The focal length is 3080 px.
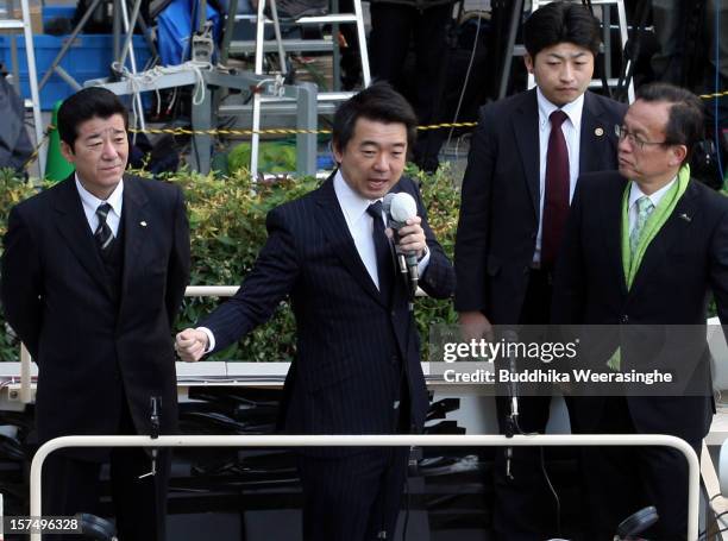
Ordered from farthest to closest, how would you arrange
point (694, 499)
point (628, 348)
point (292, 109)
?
point (292, 109), point (628, 348), point (694, 499)

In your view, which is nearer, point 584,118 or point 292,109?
point 584,118

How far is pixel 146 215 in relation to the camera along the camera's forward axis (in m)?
9.94

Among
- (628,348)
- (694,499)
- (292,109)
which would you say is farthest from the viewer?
(292,109)

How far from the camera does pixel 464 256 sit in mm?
10969

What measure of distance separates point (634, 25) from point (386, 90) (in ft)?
29.4

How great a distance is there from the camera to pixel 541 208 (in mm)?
10797

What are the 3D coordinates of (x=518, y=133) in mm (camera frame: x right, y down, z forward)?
(541, -480, 10812)

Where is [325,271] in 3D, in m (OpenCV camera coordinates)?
(-0.12, 0.00, 9.19)

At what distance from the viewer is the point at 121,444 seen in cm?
853

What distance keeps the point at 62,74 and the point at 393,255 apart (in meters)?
10.9

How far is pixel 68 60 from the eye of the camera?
20906mm

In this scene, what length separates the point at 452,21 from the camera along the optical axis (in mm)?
20062

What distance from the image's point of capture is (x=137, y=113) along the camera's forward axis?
63.9 feet

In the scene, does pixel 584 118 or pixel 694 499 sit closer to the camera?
pixel 694 499

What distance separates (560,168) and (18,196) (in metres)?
3.68

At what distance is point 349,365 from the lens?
924cm

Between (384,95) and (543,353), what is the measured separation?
78.3 inches

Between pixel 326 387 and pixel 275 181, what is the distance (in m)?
5.26

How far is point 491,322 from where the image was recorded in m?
11.1

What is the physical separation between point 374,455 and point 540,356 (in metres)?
1.84

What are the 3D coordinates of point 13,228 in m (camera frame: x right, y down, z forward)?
(-1.12, -0.13, 9.80)

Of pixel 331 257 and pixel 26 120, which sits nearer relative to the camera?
pixel 331 257
